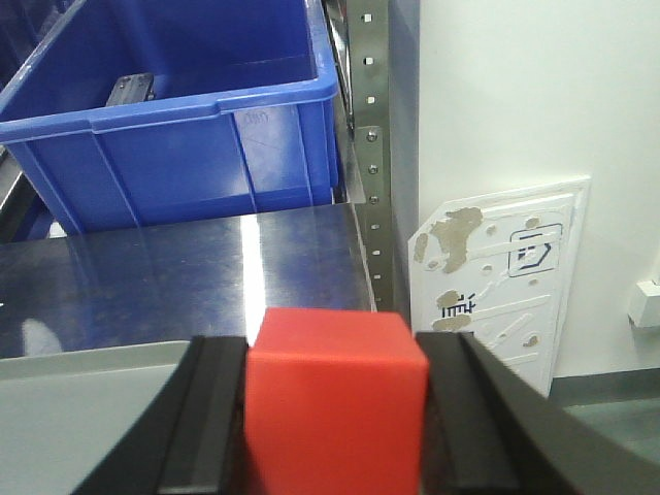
Prompt: How far does the point at [572, 282] lie from the point of view of this shot (centimeters)? No need to be exact.
Response: 100 centimeters.

Prompt: Which has the larger depth value, the point at [334, 236] or the point at [33, 198]?
Response: The point at [33, 198].

Prompt: What is the distance between the camera and the point at [155, 150] (centimeters)? No need to be exact.
Response: 52 centimeters.

Prompt: Note to self: check how much farther the point at [541, 369] is from the camera than the point at [490, 76]. I need it in centimeters. No need to be exact.
Response: 40 centimeters.

Prompt: How far away from the viewer does the point at [177, 305] sit (centimeters)? No need to be exact.
Response: 45 centimeters.

Prompt: How far is the point at [541, 369] to the point at [177, 305] (centimeters)? No need to be exact.
Response: 92 centimeters.

Prompt: Estimate how far the point at [490, 76] lies from the point at [33, 198] in the physical scene. I need it in centimeters. No need to be exact.
Response: 64 centimeters.

